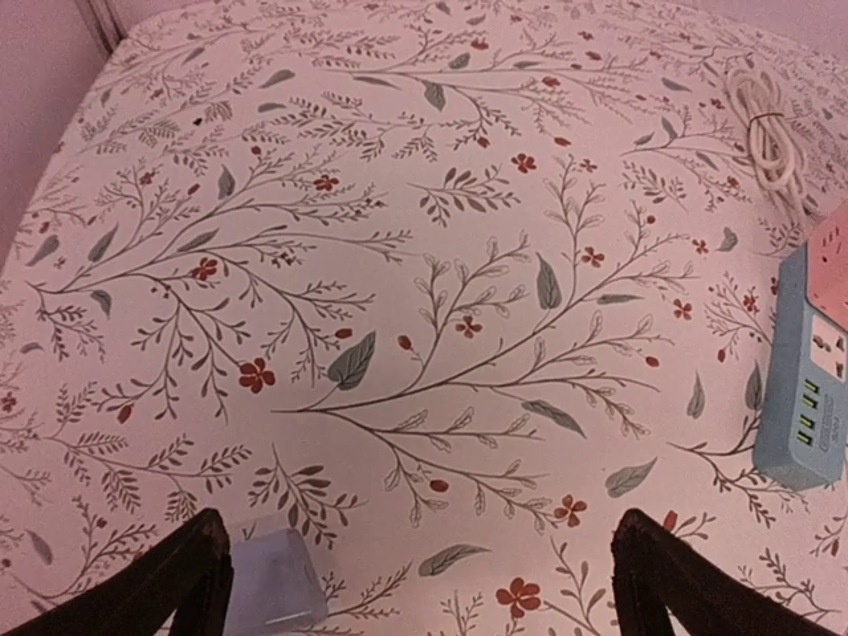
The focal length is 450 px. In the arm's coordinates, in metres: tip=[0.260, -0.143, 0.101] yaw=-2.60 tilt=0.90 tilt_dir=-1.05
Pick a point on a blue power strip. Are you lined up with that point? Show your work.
Blue power strip: pixel (799, 449)
Spot straight below the gripper: (417, 533)
Gap right in the picture ≈ 0.192 m
Gap up in the picture ≈ 0.017 m
Picture right, in the arm's axes = (cos(yaw), sin(yaw)) = (cos(-2.60), sin(-2.60)) = (-0.857, -0.516)
Picture up, in the arm's axes = (-sin(yaw), cos(yaw)) = (0.516, -0.857)
Move = gap right * picture right + gap up * picture up = 0.192 * (-0.857, -0.516) + 0.017 * (0.516, -0.857) = (-0.156, -0.114) m
Goal = tip + move = (0.260, -0.143) + (-0.156, -0.114) = (0.104, -0.257) m
Length of the move = sqrt((-0.156)^2 + (-0.114)^2) = 0.193 m
Lined up (within 0.02 m)? 0.193 >= 0.02, so no
